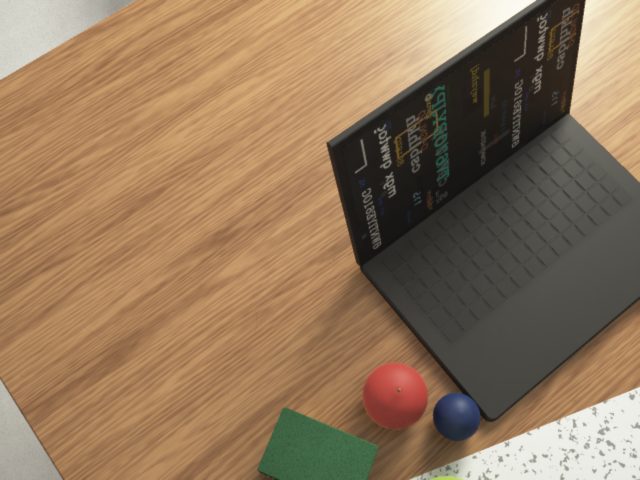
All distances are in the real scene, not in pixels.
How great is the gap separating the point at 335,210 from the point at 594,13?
1.365ft

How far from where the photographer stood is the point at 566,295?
29.25 inches

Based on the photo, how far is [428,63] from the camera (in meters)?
0.858

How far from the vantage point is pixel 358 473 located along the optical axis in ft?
2.136

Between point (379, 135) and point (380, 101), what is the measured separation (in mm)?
219

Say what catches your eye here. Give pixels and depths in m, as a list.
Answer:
- sponge (314, 451): 0.657 m
- laptop (494, 209): 0.776 m

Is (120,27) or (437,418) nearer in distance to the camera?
(437,418)

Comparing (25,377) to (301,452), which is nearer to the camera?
(301,452)

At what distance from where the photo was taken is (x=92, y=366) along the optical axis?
72.5cm

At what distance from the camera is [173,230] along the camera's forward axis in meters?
0.778

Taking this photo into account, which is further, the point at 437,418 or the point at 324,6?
the point at 324,6

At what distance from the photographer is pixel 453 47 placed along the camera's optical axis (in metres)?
0.867

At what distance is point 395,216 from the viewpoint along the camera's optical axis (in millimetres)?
731

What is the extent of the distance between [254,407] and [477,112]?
1.191 ft

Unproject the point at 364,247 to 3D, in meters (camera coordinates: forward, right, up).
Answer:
(0.732, 0.045, -0.008)

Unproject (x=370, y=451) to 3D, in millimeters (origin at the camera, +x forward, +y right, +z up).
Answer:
(658, 46, -193)

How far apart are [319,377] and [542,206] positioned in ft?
0.991

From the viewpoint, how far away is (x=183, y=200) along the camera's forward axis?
79.1cm
